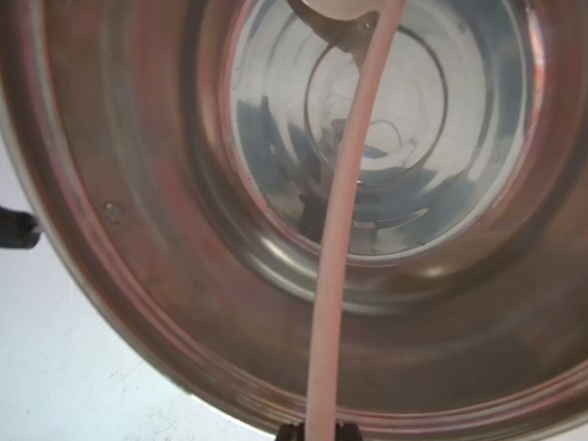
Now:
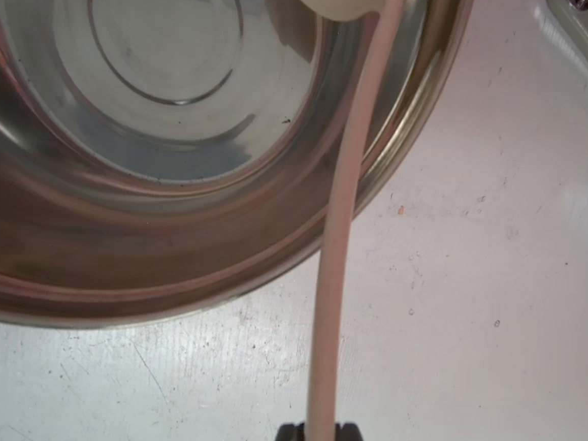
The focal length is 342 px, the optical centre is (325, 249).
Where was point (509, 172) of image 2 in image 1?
out of view
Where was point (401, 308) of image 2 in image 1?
hidden
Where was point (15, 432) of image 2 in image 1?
[164, 419]
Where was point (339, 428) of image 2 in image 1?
on the gripper
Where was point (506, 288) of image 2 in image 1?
out of view
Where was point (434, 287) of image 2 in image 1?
hidden
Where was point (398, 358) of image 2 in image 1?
hidden
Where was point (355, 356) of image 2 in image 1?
hidden
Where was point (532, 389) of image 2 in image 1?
out of view
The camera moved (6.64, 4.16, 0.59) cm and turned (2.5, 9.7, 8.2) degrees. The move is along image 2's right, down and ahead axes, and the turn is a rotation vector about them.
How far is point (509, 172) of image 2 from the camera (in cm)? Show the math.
Same point in image 1: out of view, so can't triangulate
Depth by eye ≈ 26.0 cm
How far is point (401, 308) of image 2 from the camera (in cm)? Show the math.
Same point in image 1: hidden, so can't triangulate
Depth by eye ≈ 27.1 cm
